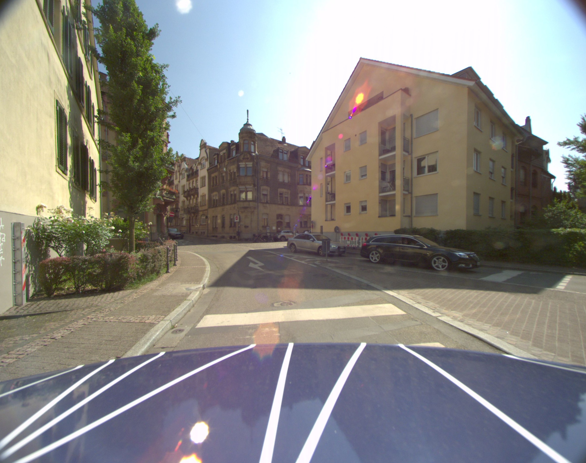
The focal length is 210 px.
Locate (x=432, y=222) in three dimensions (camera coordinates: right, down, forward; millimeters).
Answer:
(9294, -604, 14345)

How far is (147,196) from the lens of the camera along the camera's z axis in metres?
9.48

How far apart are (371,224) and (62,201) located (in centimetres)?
1659

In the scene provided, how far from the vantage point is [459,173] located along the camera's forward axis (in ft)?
43.2

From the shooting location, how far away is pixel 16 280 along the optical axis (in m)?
3.77

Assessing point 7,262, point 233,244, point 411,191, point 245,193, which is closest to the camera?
point 7,262

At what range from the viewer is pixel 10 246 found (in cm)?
371

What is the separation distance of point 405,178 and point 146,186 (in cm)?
1618

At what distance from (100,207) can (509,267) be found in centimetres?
2238

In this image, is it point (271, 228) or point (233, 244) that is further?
point (271, 228)

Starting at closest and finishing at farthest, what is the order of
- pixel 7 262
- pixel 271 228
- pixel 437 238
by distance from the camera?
1. pixel 7 262
2. pixel 437 238
3. pixel 271 228

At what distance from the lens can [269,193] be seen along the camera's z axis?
31525 mm

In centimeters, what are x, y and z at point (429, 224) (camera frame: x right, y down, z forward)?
(917, -49, 1452)

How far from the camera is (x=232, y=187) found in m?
31.9

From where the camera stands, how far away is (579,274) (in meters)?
8.30

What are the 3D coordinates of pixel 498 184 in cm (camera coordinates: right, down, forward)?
(1559, -356, 1651)

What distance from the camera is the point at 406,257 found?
9.22 m

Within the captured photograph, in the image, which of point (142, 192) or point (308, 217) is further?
point (308, 217)

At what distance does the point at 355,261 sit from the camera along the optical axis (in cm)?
1181

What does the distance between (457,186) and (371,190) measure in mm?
5260

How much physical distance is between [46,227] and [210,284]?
4.25 metres

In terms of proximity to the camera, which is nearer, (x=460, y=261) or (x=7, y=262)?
(x=7, y=262)

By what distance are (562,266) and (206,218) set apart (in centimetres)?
4226
